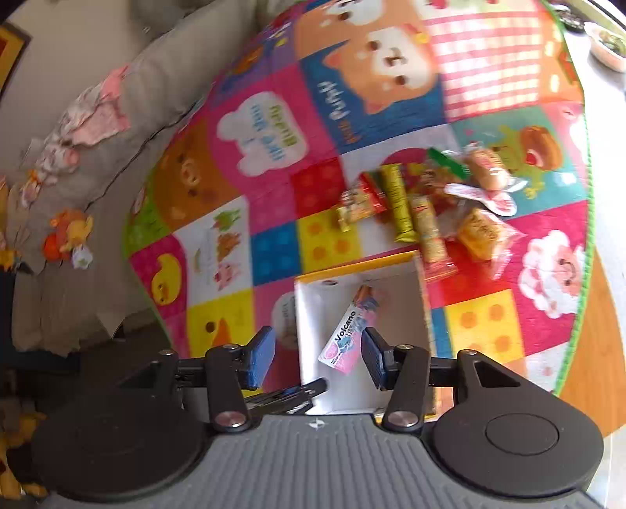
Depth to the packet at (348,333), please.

37 centimeters

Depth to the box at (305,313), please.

38 centimeters

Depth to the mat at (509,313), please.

33 centimeters

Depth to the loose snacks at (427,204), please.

39 centimeters

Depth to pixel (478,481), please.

4 centimeters

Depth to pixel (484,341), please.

34 centimeters

